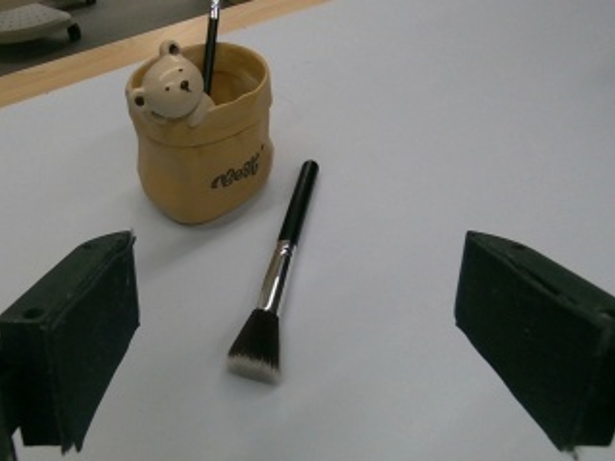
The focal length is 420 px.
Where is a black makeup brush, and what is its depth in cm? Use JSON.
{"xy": [254, 348], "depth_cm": 18.9}
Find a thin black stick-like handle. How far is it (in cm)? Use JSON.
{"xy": [296, 208], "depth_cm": 25.0}
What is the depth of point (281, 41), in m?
0.405
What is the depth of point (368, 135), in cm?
30.9
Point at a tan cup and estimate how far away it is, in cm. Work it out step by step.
Position in the image: (204, 164)
Opposite edges: (139, 144), (268, 124)
Span in the image = sqrt((268 - 139)^2 + (144 - 124)^2) = 131 px
Real span ≈ 7.2 cm
Distance from the camera = focal length * real span / span in the image = 420 * 7.2 / 131 = 23.1 cm
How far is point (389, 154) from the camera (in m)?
0.295
